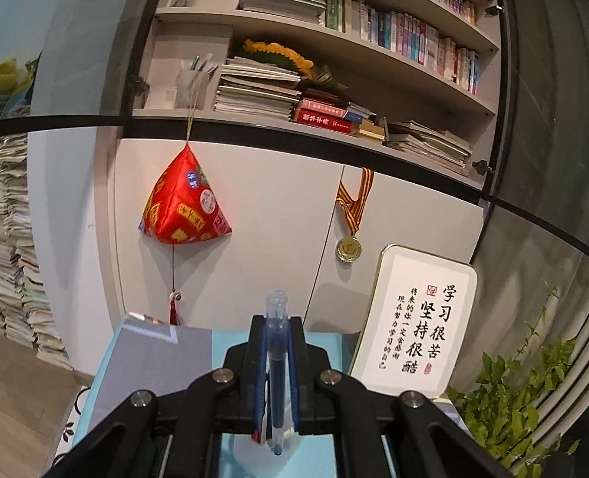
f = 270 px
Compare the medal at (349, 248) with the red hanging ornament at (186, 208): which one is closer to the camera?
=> red hanging ornament
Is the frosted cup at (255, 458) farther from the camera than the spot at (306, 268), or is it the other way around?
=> spot at (306, 268)
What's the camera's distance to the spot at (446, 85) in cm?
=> 58.5
